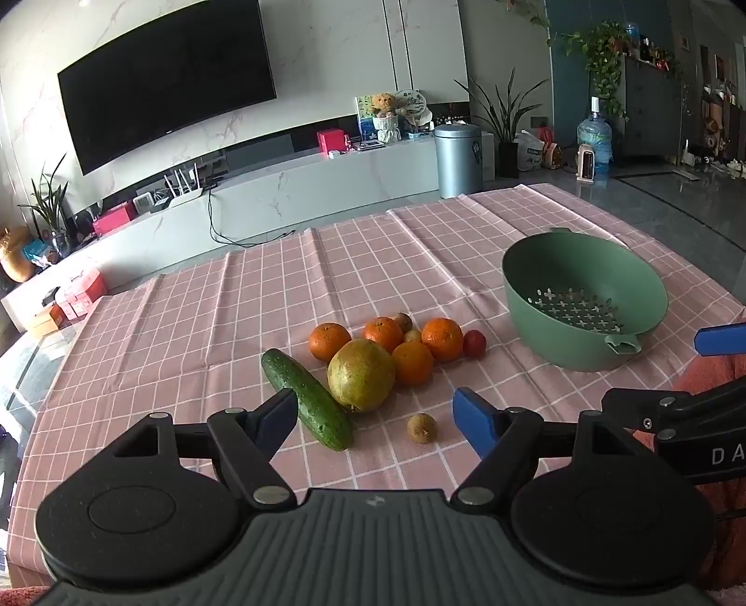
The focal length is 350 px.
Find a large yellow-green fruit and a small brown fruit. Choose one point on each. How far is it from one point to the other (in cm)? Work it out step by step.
Large yellow-green fruit: at (362, 375), depth ≈ 29.9 cm
Small brown fruit: at (422, 427), depth ≈ 28.7 cm
Gap across the image ≈ 6.9 cm
Depth gap = 29.9 − 28.7 = 1.2 cm
Distance = √(gap across the image² + depth gap²) = √(6.9² + 1.2²) = 7.0 cm
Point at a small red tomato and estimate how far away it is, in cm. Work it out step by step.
Pixel: (474, 343)
Opposite edges: (475, 329), (475, 359)
Size in pixels = 359 − 329 = 30 px
Physical size ≈ 3.1 cm
Distance from the camera = focal length × physical size / size in pixels = 350 × 3.1 / 30 = 36.2 cm
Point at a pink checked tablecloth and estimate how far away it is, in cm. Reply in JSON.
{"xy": [187, 326], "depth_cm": 48.9}
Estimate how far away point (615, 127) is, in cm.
199.4
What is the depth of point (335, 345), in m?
0.371
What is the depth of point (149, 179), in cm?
163.7
